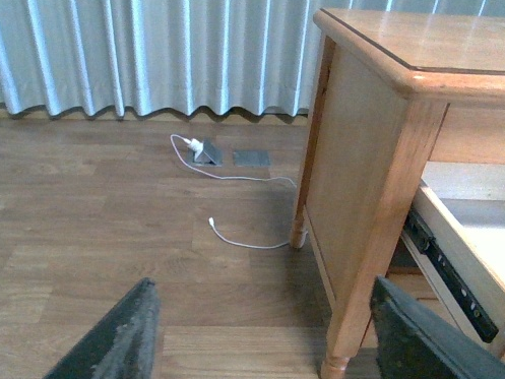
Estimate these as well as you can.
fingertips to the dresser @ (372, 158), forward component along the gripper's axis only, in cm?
Roughly 36.9 centimetres.
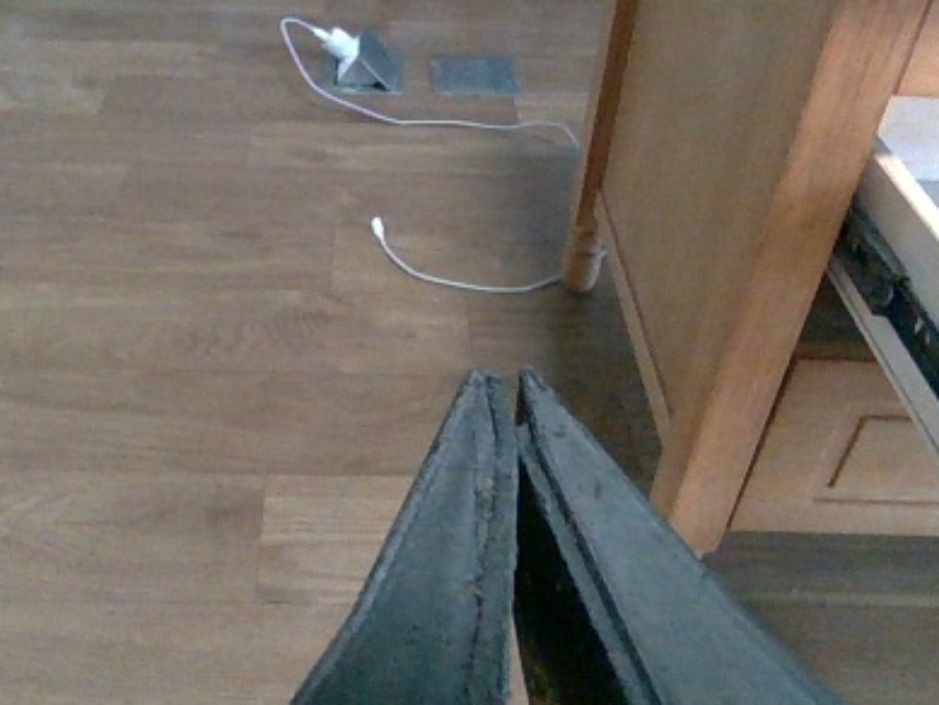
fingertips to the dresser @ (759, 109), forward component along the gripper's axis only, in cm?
Roughly 36.5 centimetres.
